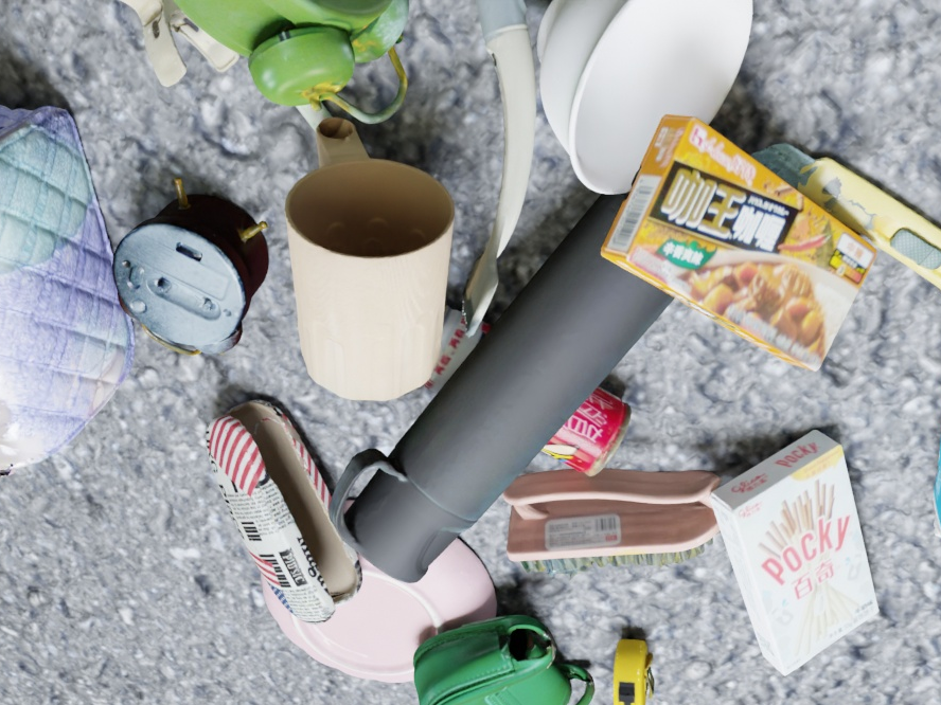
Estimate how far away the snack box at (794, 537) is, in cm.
64.1
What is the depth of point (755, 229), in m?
0.483
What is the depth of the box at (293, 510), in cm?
67.6
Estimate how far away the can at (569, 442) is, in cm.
60.7
